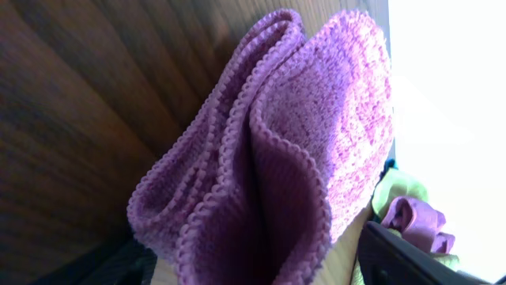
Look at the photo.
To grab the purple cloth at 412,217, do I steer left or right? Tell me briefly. From what I can see, right.
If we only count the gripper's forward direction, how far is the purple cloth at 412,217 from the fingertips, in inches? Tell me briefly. 9.9 in ahead.
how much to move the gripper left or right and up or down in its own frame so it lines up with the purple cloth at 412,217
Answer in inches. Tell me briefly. Go 10.1 in right and 8.7 in down.
